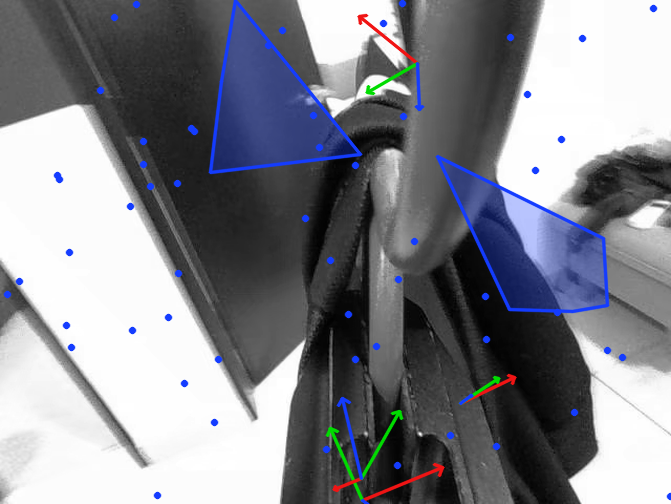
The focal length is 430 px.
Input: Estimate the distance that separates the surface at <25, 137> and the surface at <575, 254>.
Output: approx 133.7 centimeters
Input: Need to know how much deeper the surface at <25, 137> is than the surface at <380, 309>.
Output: Something like 80.7 centimeters.
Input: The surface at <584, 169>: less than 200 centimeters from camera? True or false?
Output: True
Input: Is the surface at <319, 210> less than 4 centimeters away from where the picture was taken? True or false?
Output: False
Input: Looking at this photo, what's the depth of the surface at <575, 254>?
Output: It's roughly 113.9 centimeters from the lens.
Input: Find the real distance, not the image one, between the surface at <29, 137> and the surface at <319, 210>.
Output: It's about 102.4 centimeters.
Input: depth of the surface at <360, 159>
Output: The surface at <360, 159> sits about 8.9 centimeters away.
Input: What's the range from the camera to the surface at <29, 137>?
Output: The depth is 87.9 centimeters.
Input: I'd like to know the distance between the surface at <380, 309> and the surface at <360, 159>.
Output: It's about 3.4 centimeters.
